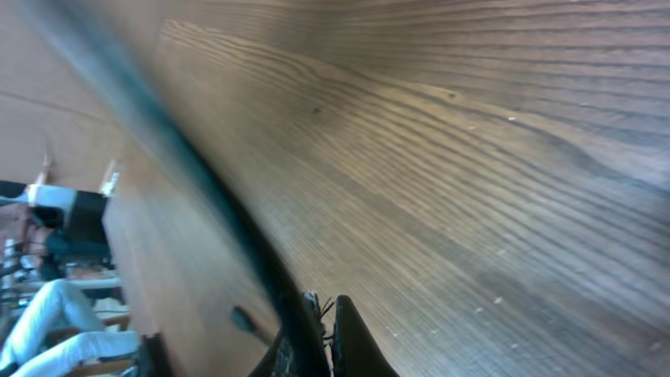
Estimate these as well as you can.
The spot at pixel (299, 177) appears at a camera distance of 274 mm.
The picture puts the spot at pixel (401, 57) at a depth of 221 mm.
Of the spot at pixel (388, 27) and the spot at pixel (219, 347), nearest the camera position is the spot at pixel (388, 27).
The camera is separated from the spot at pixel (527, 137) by 160 mm.
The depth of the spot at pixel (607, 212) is 135 mm.
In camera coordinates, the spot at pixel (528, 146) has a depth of 159 mm.
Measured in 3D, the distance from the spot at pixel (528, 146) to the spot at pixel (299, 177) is 166 mm.
